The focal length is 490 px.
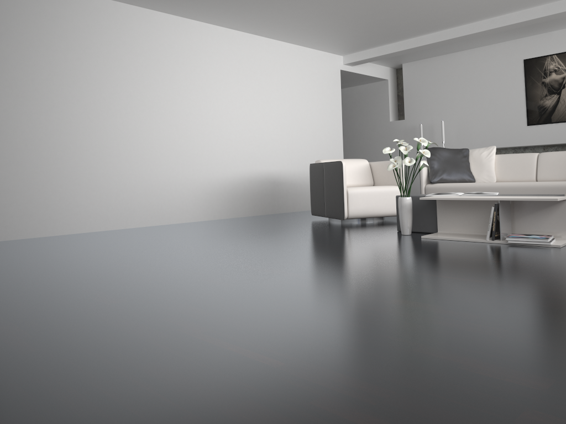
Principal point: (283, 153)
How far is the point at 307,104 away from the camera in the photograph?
293 inches

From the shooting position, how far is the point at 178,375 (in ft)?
4.11

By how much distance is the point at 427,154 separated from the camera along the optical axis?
3.77 metres

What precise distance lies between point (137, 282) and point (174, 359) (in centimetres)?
115

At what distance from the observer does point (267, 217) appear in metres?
6.19

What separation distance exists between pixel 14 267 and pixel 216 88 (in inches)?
145

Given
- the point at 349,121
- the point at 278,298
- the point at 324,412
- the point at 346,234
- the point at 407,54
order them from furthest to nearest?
the point at 349,121 → the point at 407,54 → the point at 346,234 → the point at 278,298 → the point at 324,412

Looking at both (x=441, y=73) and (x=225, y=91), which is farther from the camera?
(x=441, y=73)

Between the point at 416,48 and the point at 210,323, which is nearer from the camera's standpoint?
the point at 210,323

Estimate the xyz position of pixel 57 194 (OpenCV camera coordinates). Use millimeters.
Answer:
(-2229, 405, 4805)

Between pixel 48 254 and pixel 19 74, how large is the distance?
2.04 meters

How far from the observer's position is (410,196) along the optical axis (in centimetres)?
405

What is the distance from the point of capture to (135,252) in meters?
3.47

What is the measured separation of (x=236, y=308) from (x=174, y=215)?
3987 millimetres

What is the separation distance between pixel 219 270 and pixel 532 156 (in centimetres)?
432

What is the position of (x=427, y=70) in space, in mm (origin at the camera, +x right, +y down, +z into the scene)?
(2509, -1438, 8449)

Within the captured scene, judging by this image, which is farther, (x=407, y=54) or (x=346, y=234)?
(x=407, y=54)

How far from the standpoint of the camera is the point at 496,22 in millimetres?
6295

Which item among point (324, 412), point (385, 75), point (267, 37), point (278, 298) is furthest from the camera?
point (385, 75)

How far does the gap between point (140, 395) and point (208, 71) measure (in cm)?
531

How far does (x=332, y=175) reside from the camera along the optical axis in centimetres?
520

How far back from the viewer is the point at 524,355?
1.32m

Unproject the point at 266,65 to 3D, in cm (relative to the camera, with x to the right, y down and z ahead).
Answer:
(-24, -125, 688)
